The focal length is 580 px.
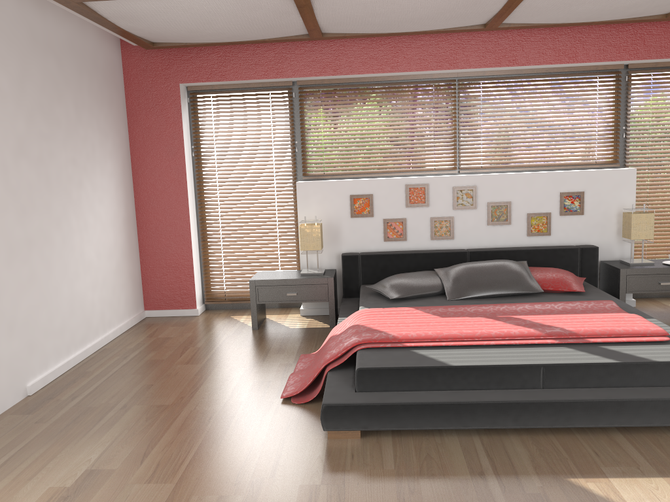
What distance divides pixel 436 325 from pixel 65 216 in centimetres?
266

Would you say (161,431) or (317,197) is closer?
(161,431)

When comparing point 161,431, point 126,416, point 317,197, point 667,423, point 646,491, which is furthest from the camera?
point 317,197

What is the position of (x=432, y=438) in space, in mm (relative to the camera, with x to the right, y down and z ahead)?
(470, 903, 2787)

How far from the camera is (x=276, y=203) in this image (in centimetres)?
538

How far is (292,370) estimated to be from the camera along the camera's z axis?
3.81 metres

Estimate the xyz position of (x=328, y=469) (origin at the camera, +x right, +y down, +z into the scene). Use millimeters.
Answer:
(-30, 960, 2544)

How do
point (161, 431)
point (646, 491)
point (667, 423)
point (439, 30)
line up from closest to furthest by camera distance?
point (646, 491), point (667, 423), point (161, 431), point (439, 30)

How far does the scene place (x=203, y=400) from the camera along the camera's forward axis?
338 centimetres

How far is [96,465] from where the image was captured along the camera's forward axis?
267cm

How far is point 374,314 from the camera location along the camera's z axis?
383cm

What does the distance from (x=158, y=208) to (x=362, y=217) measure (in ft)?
6.11

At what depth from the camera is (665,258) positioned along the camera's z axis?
5.34 metres

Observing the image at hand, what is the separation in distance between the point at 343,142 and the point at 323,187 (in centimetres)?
50

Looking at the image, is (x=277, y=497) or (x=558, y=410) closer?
(x=277, y=497)

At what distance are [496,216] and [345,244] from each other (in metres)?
1.34

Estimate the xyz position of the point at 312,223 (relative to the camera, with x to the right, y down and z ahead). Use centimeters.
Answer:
(-20, -25, 513)

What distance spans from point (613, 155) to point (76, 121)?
176 inches

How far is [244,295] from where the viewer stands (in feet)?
18.2

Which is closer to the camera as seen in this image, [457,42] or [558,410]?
[558,410]

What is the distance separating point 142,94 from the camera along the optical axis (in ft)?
16.9

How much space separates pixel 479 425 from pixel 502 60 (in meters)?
3.37

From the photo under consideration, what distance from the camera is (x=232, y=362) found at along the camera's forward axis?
4029mm
